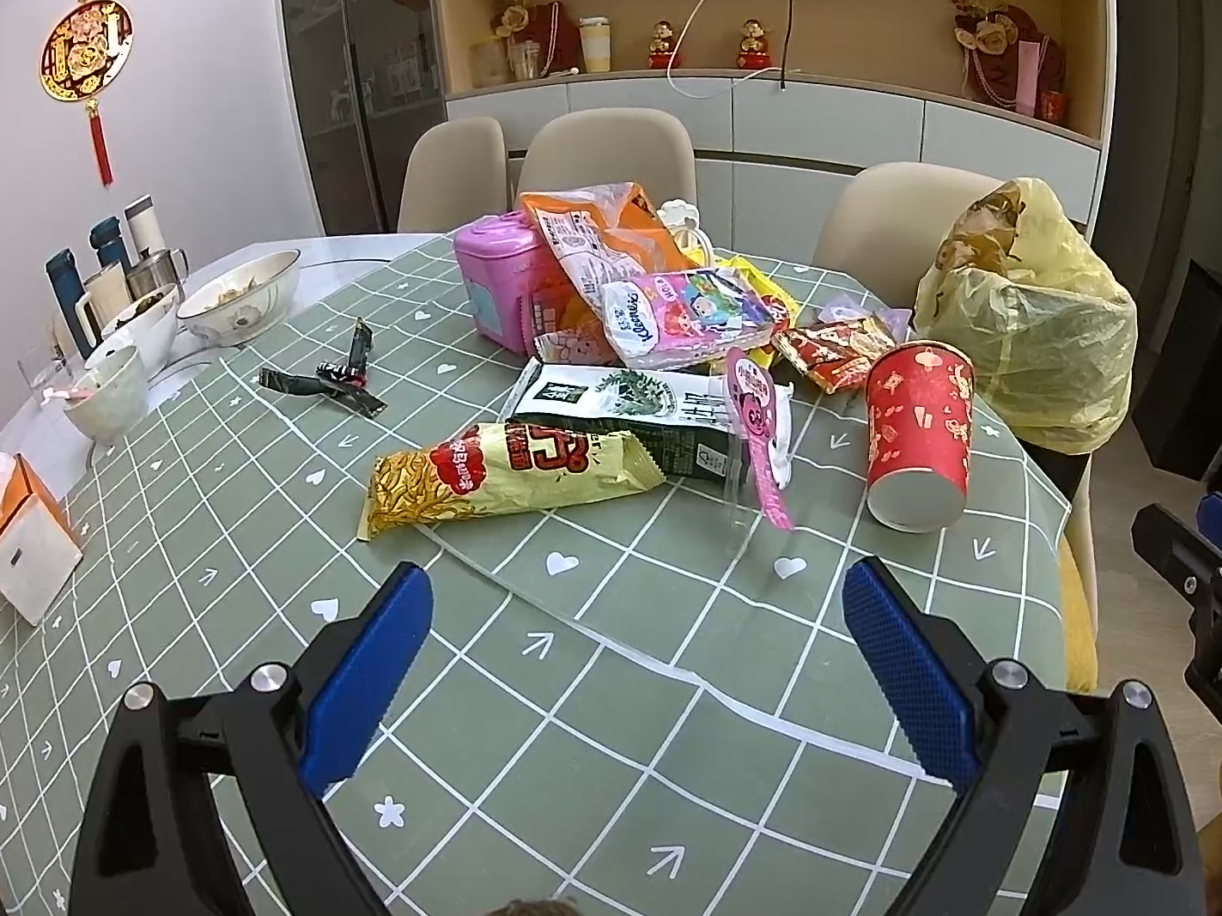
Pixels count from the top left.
> To get the red paper cup over to the dark seaweed packet at column 633, row 415, would it have to go right or left in the image?
left
> Compared with the red paper cup, is the pink box at column 504, row 282 closer to the camera or farther from it?
farther
> If the gripper fingers can only open to 3 inches, is the yellow snack packet at column 504, row 480 narrow enough to fit between them? Return a boolean.
true
> To get to the pink box at column 504, row 282 in this view, which way must the red paper cup slide, left or right?
left
